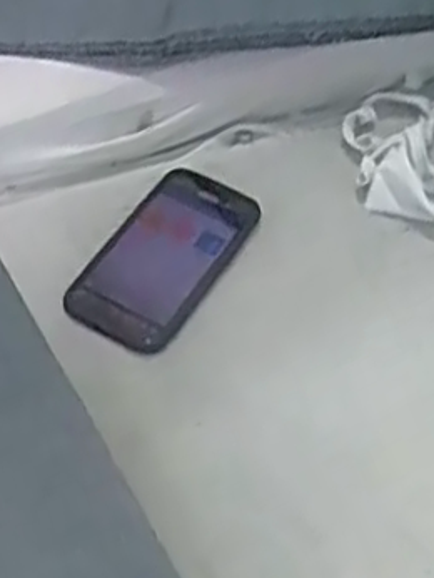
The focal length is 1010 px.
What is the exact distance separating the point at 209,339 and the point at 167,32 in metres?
0.243

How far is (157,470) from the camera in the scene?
0.601 meters

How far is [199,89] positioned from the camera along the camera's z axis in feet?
2.492

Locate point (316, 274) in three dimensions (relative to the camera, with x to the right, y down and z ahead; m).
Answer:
(0.068, -0.010, 0.701)

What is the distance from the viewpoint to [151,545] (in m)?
0.567

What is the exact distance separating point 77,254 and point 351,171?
224mm

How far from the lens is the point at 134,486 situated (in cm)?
59.4

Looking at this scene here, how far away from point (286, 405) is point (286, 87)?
27.4 cm

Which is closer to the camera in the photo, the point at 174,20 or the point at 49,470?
the point at 49,470

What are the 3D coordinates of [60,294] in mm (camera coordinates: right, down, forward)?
(-105, 4, 672)

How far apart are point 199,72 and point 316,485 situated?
326 mm

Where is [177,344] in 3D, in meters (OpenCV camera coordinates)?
(-0.026, 0.036, 0.652)

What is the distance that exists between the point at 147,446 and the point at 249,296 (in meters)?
0.130

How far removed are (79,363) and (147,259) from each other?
0.086 meters

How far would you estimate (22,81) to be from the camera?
740 millimetres

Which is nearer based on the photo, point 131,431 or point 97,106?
point 131,431

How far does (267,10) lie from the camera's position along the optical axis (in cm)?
74.8

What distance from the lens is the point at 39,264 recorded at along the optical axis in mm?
686

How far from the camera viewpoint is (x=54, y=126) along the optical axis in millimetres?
733

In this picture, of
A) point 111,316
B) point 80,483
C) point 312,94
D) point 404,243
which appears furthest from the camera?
point 312,94

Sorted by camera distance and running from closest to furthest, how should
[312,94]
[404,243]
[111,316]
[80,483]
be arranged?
[80,483], [111,316], [404,243], [312,94]

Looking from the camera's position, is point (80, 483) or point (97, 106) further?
point (97, 106)

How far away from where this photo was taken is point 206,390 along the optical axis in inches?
24.91
